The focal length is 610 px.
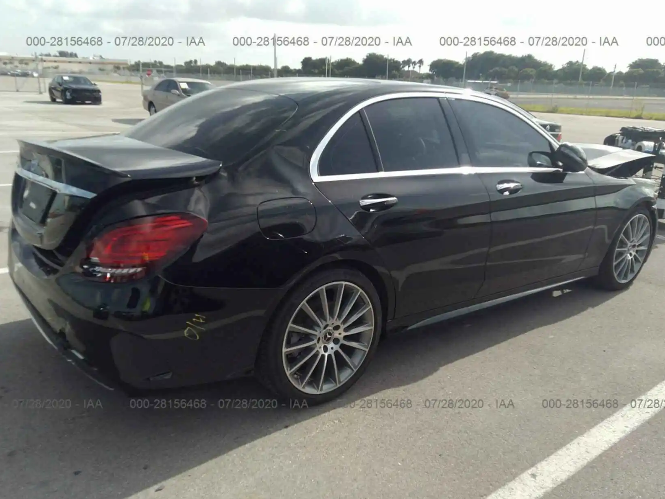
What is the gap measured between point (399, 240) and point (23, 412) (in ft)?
7.18

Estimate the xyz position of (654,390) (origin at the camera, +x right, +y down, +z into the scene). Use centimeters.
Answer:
(197, 86, 377)

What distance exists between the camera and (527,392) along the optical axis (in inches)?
144

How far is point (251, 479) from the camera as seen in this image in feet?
9.08

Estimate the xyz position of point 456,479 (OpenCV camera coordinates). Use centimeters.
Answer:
(58, 107, 285)

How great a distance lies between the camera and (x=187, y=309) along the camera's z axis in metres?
2.74

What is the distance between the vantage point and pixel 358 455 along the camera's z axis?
2.98 metres

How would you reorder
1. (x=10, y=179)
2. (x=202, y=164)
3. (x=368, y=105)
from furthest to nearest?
(x=10, y=179), (x=368, y=105), (x=202, y=164)

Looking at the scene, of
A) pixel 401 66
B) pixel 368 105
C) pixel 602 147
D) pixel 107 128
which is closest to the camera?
pixel 368 105

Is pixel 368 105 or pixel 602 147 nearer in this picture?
pixel 368 105

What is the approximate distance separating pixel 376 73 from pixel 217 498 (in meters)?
13.6

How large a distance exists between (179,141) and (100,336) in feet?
4.13

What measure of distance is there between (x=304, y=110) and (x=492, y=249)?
1.57 m

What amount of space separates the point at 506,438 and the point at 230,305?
1600 mm

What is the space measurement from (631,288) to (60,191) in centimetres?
485

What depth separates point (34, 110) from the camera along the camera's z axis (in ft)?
77.3

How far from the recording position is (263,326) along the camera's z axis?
3.03 m

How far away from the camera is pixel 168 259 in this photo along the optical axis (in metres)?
2.70

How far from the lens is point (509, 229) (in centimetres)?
412

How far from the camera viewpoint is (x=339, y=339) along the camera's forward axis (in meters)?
3.38

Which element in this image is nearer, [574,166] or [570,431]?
[570,431]

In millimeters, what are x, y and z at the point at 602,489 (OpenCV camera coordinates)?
(1246, 1109, 2833)
